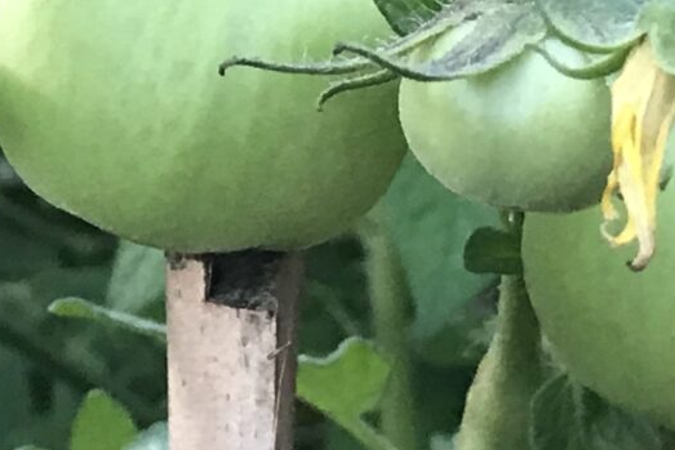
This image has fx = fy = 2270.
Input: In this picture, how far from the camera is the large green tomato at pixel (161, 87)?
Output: 35.9 cm
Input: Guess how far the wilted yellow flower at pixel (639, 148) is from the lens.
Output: 31.2 cm
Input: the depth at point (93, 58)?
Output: 36.0 cm
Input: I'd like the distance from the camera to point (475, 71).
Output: 31.6 cm
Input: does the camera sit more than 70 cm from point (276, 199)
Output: no
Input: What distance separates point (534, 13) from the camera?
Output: 32.0 cm
